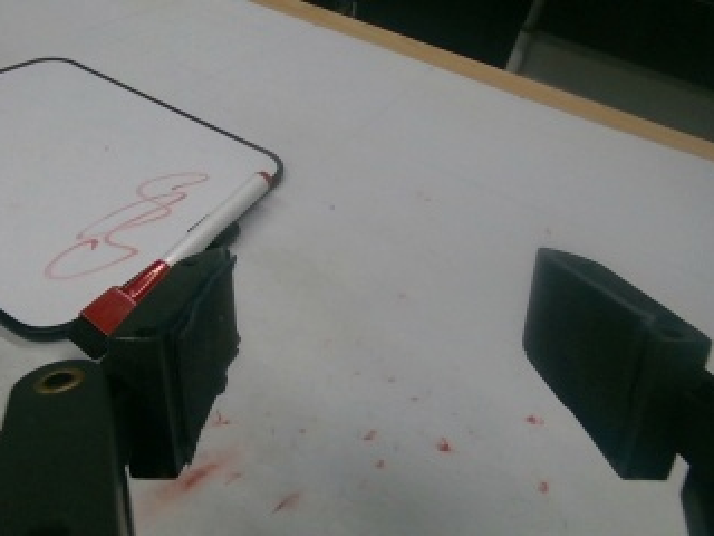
Relative to the camera, is the spot at (x=666, y=199) farther off than the marker seen at (x=195, y=240)? -> yes
distance from camera to the spot at (x=228, y=112)? Answer in a sentence. -> The spot at (x=228, y=112) is at a depth of 317mm.
How much is the distance from the spot at (x=228, y=112) to the marker seen at (x=195, y=240)? Answer in a sentence. -> The straight-line distance between the spot at (x=228, y=112) and the marker seen at (x=195, y=240) is 135mm.
what is distance of the spot at (x=677, y=244) to the camera
Answer in a sentence. -> From the viewpoint of this photo, the spot at (x=677, y=244) is 290mm away.
Which has the larger depth value, the spot at (x=462, y=353) or the spot at (x=576, y=119)? Answer in a sentence. -> Of the spot at (x=462, y=353) and the spot at (x=576, y=119), the one farther from the camera is the spot at (x=576, y=119).
please estimate depth for the spot at (x=422, y=65)
Answer in a sentence. -> The image puts the spot at (x=422, y=65) at a depth of 422mm.
Distance, the spot at (x=462, y=353) to the spot at (x=666, y=199)? Answer in a sentence. -> In the real scene, the spot at (x=462, y=353) and the spot at (x=666, y=199) are separated by 214mm, point to point.
